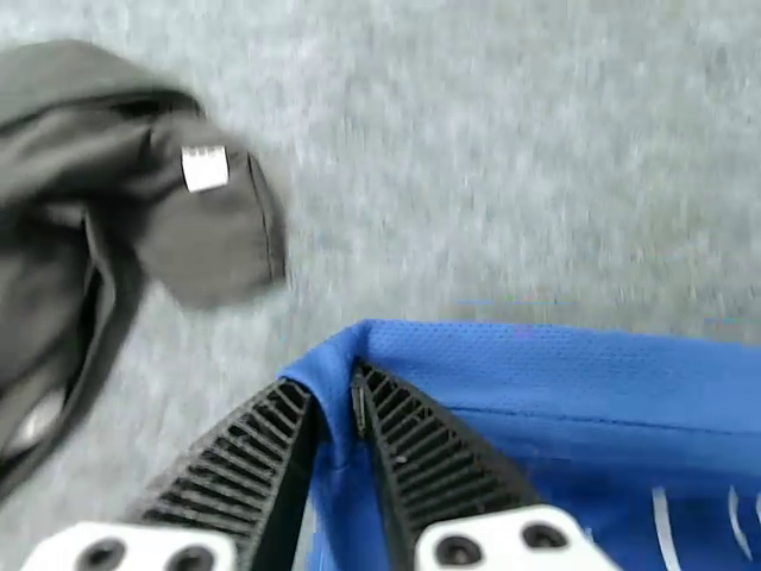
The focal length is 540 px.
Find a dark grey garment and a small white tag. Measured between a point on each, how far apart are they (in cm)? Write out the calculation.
Dark grey garment: pixel (96, 199), depth ≈ 20.4 cm
Small white tag: pixel (205, 163), depth ≈ 20.6 cm
Gap in the image plane ≈ 4.2 cm
Depth gap = 20.6 - 20.4 = 0.2 cm
Total distance = √(gap in the image plane² + depth gap²) = √(4.2² + 0.2²) = 4.2 cm
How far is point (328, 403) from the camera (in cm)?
11.8
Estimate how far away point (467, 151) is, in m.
0.205
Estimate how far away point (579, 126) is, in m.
0.203
